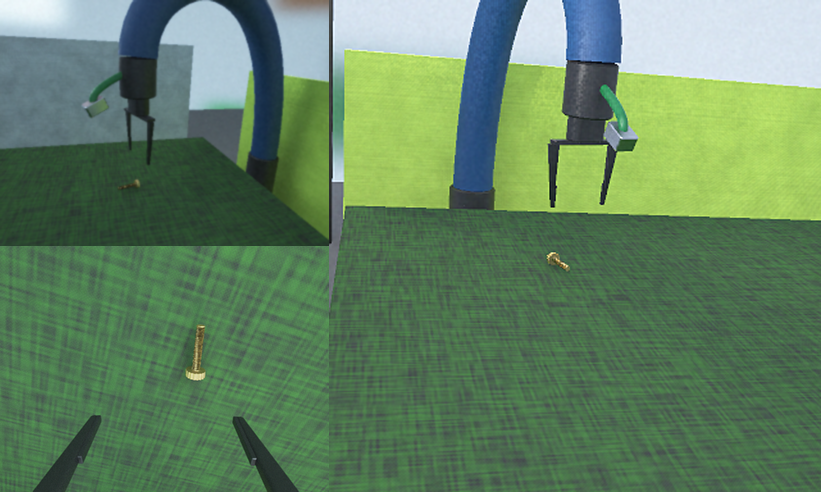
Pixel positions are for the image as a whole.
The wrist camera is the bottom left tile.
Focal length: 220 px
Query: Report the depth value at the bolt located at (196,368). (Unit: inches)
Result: 8.2 in
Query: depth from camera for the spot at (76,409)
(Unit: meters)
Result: 0.247 m
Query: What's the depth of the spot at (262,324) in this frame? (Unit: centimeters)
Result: 20.2 cm
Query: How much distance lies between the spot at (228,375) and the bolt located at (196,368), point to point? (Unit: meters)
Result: 0.040 m
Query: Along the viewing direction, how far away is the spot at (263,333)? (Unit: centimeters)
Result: 20.5 cm
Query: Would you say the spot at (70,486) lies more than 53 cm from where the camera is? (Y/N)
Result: N
